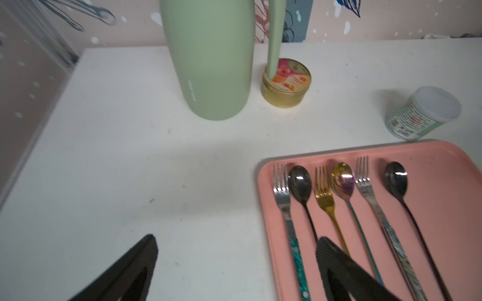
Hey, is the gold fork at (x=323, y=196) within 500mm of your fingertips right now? Yes.
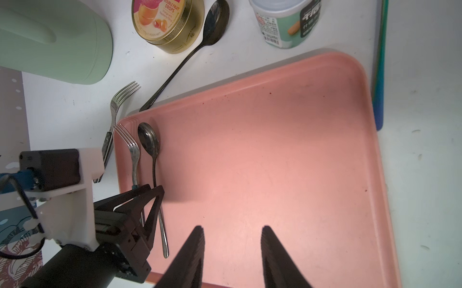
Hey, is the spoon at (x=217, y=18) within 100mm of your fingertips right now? No.
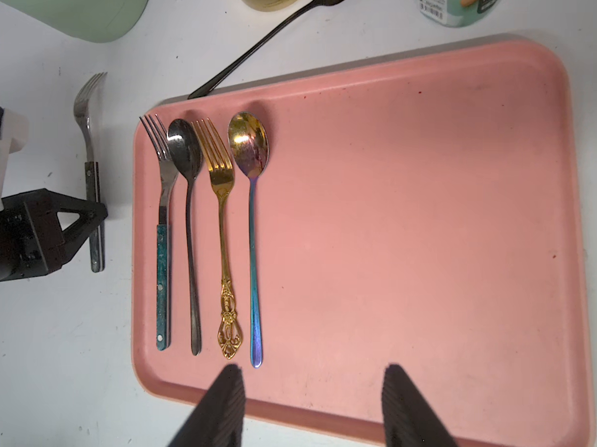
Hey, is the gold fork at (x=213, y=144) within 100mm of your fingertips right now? No.
